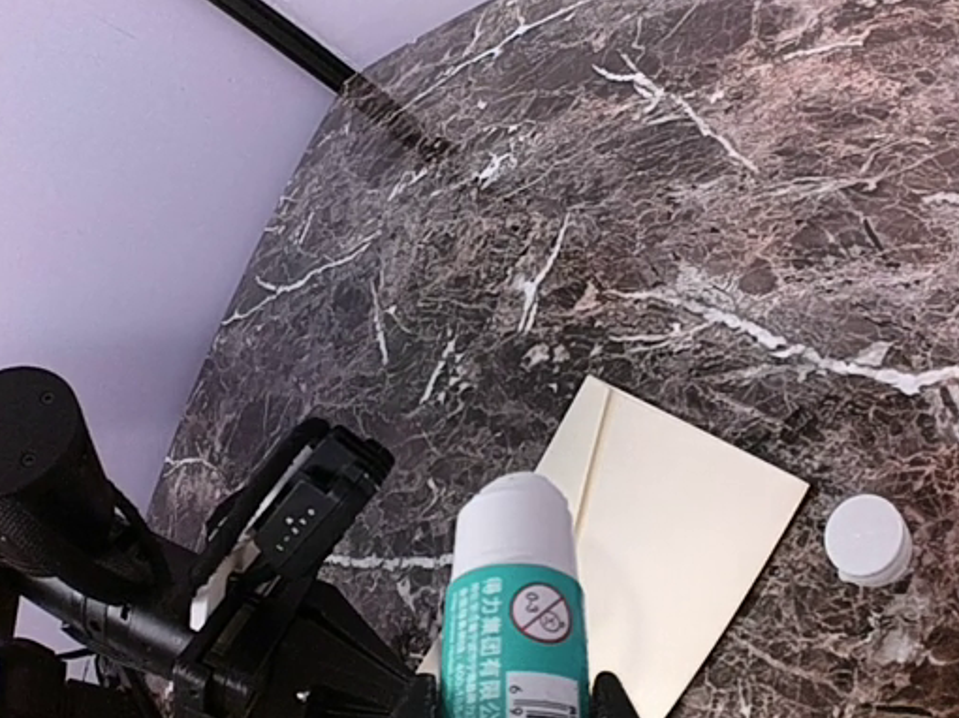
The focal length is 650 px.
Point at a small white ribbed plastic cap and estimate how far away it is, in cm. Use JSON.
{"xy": [518, 521], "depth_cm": 10.2}
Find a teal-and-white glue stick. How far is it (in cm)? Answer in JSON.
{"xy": [514, 643], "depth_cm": 8.6}
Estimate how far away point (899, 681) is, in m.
0.147
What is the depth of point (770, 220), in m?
0.245
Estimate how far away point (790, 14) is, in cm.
28.1
